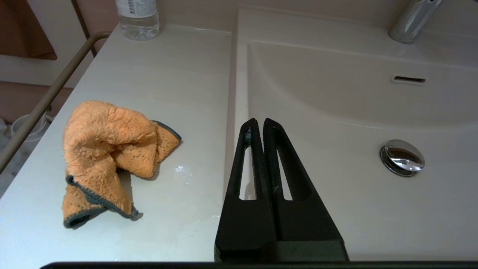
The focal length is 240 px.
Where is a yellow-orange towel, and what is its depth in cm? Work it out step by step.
Pixel: (112, 149)
Edges: (76, 227), (133, 111)
Span in pixels = √((133 - 76)² + (227 - 111)²) = 129 px
Real span ≈ 12.8 cm
Distance = focal length × real span / span in pixels = 240 × 12.8 / 129 = 23.8 cm
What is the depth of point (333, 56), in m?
0.393
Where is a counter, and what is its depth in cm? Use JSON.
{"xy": [168, 75], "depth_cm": 39.3}
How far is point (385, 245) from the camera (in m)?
0.319
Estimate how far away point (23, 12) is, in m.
0.478
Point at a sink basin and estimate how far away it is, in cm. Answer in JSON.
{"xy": [335, 104], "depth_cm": 43.8}
